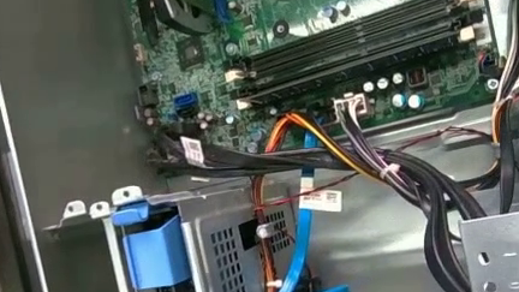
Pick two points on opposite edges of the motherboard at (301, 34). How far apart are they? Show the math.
True size ≈ 25.5 cm
Endpoints: (133, 34), (490, 34)
Size in the image = 490 - 133 = 357 px
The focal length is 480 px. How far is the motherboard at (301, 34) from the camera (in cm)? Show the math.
Depth = focal length · true size / size in the image = 480 · 25.5 / 357 = 34.3 cm
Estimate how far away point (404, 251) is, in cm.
32.7
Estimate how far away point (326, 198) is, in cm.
28.2
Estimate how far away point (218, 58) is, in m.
0.348
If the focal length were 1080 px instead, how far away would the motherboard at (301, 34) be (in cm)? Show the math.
Depth = focal length · true size / size in the image = 1080 · 25.5 / 357 = 77.1 cm
